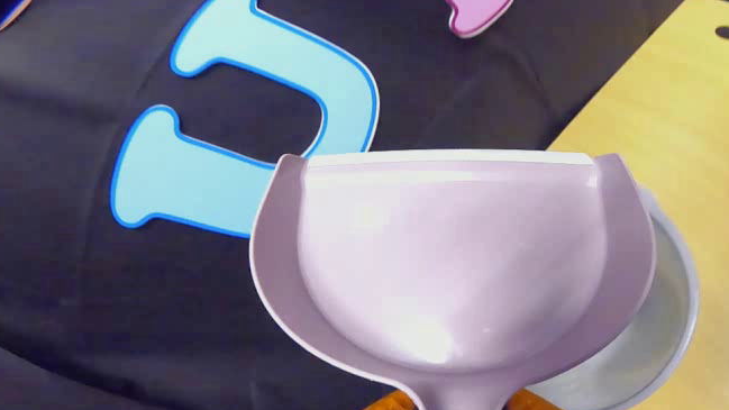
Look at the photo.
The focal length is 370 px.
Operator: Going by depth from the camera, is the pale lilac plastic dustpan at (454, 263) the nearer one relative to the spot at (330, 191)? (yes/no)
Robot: yes
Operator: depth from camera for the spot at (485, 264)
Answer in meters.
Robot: It's 0.146 meters away.
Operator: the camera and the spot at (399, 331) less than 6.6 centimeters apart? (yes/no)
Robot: no
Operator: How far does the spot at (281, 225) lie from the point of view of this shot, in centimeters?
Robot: Depth: 17.0 centimeters.
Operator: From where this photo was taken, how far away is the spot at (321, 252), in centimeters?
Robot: 16.8 centimeters or so.
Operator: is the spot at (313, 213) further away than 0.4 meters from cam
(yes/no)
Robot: no
